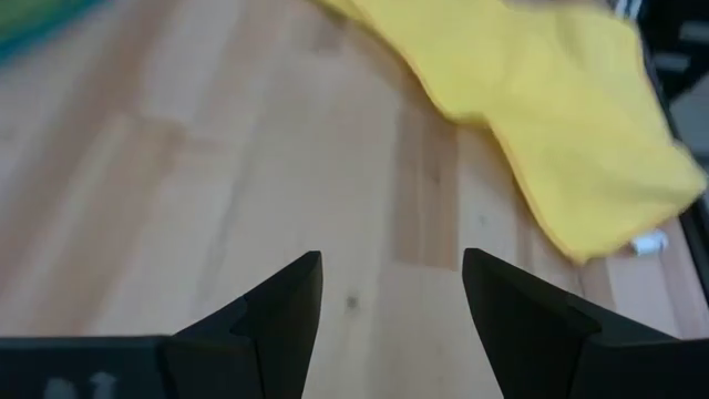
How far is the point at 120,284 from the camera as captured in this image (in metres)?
0.181

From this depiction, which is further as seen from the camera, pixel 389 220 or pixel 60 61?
pixel 60 61

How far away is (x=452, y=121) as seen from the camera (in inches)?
9.82

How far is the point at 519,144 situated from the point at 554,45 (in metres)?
0.127

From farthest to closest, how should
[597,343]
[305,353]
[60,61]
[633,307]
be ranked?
[60,61], [633,307], [305,353], [597,343]

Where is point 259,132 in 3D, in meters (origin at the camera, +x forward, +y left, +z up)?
(0.232, 0.063, 0.046)

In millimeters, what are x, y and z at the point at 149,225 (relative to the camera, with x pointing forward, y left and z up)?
(197, 115, -12)

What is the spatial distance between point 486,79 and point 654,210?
0.139 m

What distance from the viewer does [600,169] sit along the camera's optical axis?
23.0 cm

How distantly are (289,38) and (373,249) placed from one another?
0.183 meters

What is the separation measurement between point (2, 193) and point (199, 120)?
0.113 m

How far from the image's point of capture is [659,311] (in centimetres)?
19.6

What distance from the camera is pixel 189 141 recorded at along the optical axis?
0.225 meters

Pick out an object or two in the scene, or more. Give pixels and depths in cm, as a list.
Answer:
- towel (532, 99): 26.1 cm

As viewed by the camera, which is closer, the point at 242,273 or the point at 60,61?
the point at 242,273

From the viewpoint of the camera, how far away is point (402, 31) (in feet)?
0.904

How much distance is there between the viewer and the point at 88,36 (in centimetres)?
26.3

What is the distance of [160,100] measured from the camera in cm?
23.9
